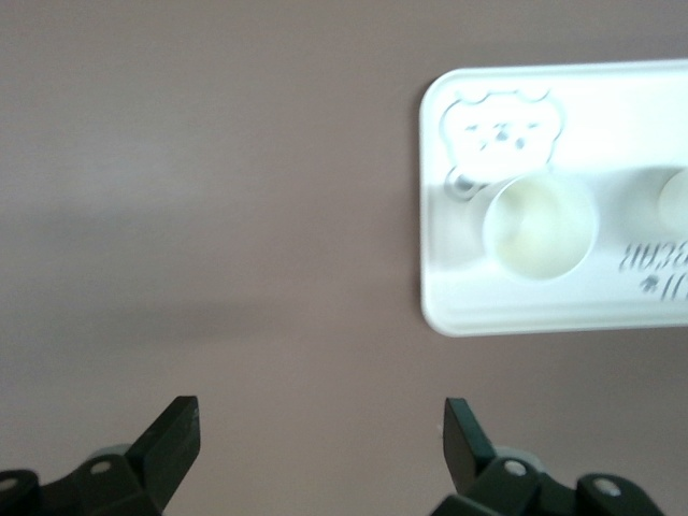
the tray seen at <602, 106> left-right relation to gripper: Right.
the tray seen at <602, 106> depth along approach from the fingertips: 19.6 cm.
